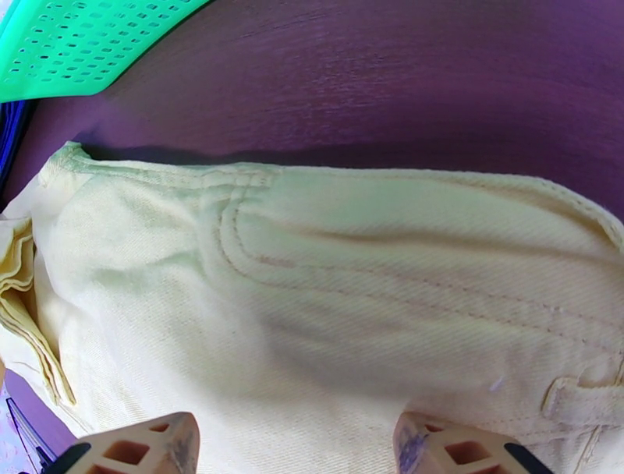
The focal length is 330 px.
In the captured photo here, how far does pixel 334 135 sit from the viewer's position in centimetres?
11.1

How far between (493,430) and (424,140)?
0.097 m

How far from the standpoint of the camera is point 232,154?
0.128 meters

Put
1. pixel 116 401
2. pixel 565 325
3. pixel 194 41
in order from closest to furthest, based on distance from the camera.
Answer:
pixel 565 325, pixel 194 41, pixel 116 401

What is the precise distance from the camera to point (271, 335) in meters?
0.105

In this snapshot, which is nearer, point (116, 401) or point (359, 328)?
point (359, 328)

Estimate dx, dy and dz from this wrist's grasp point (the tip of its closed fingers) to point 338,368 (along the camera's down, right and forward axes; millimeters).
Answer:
(-15, 7, 6)

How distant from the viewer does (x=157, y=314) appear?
4.89 inches

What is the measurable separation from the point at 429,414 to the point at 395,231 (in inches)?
2.18

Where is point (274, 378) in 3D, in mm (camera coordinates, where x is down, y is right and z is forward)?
(40, -11, 106)

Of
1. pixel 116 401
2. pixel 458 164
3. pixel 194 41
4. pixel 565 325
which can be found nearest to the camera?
pixel 565 325

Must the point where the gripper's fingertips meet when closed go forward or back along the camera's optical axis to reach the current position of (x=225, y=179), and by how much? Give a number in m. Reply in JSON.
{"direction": "forward", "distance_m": 0.023}

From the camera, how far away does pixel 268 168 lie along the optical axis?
0.111 meters

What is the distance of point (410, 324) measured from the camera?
0.087 m

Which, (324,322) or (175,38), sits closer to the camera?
(324,322)

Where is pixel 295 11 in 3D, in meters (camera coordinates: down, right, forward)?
(-0.108, -0.005, 0.112)

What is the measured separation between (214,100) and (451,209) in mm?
109

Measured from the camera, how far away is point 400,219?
0.091 m

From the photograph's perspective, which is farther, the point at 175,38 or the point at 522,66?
the point at 175,38

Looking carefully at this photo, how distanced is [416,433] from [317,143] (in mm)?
100

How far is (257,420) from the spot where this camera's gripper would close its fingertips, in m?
0.030

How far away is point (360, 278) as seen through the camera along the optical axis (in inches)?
3.72

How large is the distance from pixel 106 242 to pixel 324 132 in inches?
4.42

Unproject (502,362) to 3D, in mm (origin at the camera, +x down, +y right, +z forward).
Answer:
(30, 56, 78)

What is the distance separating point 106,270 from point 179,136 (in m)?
0.075

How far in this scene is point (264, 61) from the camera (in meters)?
0.119

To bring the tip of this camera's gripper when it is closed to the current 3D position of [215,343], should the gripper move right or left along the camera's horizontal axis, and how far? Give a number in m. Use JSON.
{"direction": "left", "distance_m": 0.035}
